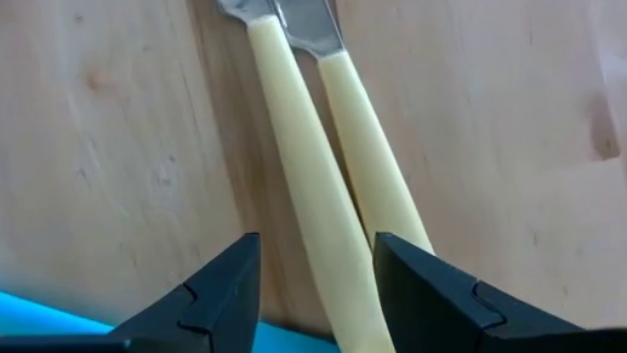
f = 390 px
Query: Tell me if pixel (580, 141) is beyond 29 centimetres from the camera. Return JSON.
Result: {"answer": false}
Query: Tell me if pixel (533, 56) is beyond 7 centimetres from the camera. Return JSON.
Result: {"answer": true}
Query: Tell me if pixel (91, 124) is beyond 20 centimetres from the camera. Return JSON.
Result: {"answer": false}
Query: Tell me if pixel (365, 170) is beyond 25 centimetres from the camera. Return JSON.
Result: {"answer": false}
Query: Tell me if pixel (148, 113) is beyond 5 centimetres from the camera. Return JSON.
Result: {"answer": true}
Query: Tell me if pixel (93, 305) is beyond 30 centimetres from the camera. Return JSON.
Result: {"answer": false}
